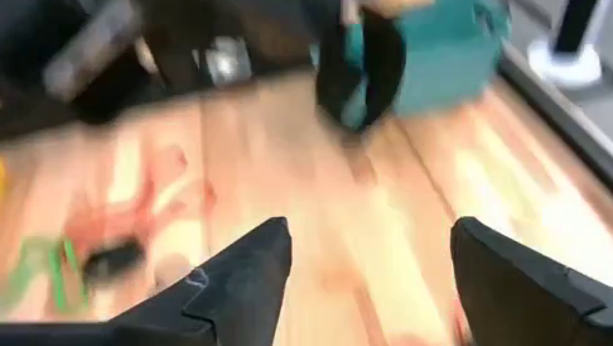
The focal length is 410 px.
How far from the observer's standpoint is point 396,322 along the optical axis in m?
0.300

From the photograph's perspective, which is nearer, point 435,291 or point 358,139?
point 435,291

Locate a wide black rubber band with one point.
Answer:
[358, 73]

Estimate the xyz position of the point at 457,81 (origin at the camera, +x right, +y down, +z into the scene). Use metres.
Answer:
(0.158, -0.096, 0.419)

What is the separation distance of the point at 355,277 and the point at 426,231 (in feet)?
0.242

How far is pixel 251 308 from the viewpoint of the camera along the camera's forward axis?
7.4cm

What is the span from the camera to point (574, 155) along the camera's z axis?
0.372 m

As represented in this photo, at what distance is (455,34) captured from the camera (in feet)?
1.627

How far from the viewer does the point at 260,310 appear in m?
0.079

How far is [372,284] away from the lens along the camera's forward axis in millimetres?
323

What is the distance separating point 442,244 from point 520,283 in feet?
0.905

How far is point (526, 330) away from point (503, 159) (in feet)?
1.145

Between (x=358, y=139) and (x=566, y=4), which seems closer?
(x=358, y=139)

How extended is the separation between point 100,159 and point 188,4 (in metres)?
0.367

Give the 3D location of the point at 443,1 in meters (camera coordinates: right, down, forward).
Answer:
(0.167, -0.209, 0.485)

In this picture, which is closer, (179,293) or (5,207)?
(179,293)

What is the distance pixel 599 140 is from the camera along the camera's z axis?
36.0 cm

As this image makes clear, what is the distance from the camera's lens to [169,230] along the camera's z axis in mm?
394
